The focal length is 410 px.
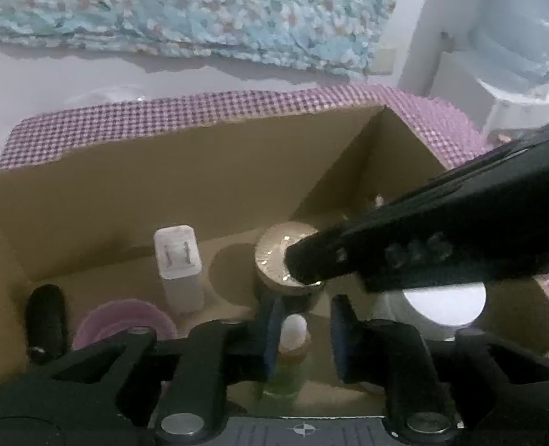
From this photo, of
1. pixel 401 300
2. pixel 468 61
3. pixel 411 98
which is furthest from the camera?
pixel 468 61

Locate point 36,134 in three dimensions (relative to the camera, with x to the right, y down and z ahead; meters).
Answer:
(-0.270, -0.096, 0.410)

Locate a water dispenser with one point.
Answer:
[521,24]

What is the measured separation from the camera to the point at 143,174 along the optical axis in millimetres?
265

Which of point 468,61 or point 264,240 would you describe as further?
point 468,61

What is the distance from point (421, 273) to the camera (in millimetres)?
83

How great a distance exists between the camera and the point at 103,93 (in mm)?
875

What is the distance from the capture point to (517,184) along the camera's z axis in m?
0.064

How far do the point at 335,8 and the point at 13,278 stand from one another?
848 mm

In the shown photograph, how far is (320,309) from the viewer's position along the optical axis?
30.6cm

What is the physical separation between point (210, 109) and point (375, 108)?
0.226m

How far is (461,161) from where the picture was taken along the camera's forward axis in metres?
0.439

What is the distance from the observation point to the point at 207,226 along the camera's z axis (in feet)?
1.060

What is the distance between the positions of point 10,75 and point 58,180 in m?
0.753

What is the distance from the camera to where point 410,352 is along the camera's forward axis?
87mm

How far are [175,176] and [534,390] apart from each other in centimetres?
25.0

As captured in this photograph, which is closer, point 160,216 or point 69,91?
point 160,216

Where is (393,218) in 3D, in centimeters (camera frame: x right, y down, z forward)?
(2.5, -0.1, 8.7)
